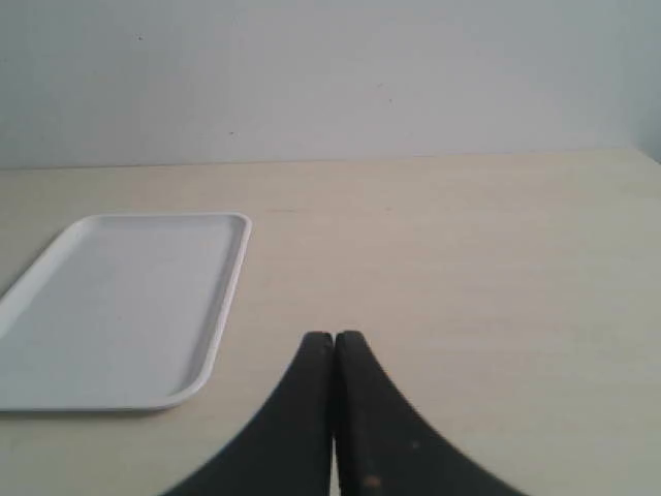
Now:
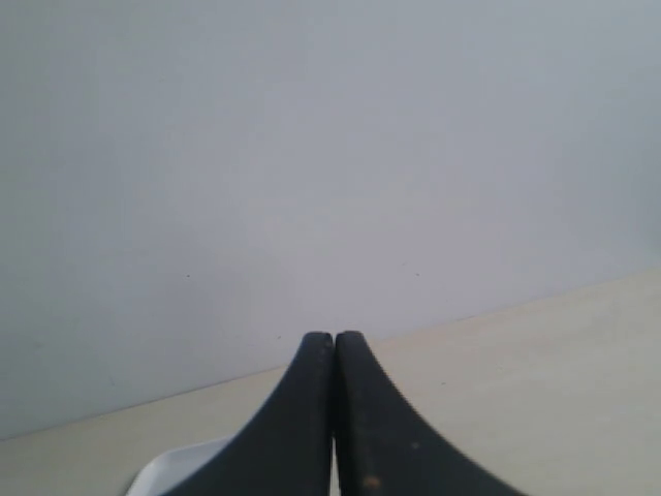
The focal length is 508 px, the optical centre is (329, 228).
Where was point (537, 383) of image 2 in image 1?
[479, 224]
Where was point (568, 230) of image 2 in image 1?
[555, 85]
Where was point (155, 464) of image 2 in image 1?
[82, 224]
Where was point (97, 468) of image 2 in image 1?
[19, 218]
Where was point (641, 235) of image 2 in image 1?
[622, 107]
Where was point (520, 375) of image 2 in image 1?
[464, 214]
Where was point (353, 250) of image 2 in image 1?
[329, 53]
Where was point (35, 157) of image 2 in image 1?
out of view
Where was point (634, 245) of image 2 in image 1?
[611, 116]
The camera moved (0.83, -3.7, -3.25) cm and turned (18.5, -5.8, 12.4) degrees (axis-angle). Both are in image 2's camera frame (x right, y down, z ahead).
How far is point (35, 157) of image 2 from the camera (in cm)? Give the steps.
In image 1: out of view, so can't triangulate
Estimated depth ≈ 63.0 cm
